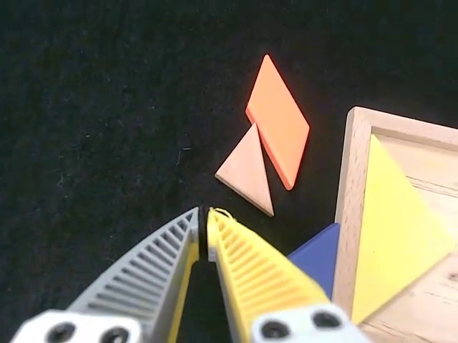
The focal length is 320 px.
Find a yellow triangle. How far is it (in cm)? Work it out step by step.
Position in the image: (404, 239)
Endpoints: (361, 228), (452, 238)
Size in the image = sqrt((452 - 361)^2 + (238 - 228)^2) = 92 px
Real size ≈ 4.7 cm
Depth = focal length * real size / size in the image = 320 * 4.7 / 92 = 16.3 cm
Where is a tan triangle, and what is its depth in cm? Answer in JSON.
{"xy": [242, 171], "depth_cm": 16.0}
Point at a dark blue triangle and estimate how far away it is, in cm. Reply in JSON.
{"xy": [315, 256], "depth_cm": 15.1}
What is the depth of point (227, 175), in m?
0.159
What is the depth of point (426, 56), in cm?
19.5
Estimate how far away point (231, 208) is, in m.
0.162
